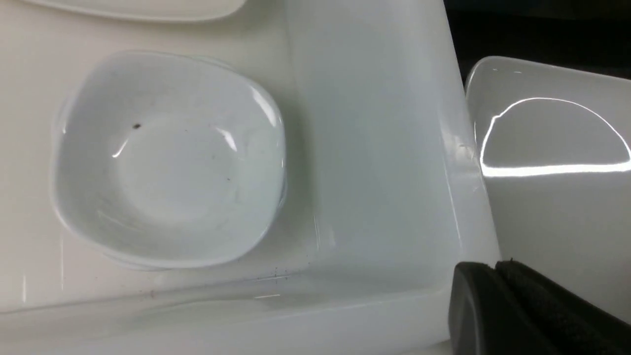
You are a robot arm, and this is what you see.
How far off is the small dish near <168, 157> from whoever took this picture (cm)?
Roughly 28.4 centimetres.
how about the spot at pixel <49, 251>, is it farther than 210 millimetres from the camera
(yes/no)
Yes.
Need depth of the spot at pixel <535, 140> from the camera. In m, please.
Roughly 0.400 metres.
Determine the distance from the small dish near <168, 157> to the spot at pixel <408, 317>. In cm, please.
Roughly 18.4 centimetres.
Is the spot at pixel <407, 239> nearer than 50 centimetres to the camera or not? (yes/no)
Yes.
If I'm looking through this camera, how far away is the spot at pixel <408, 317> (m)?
Roughly 0.173 metres.
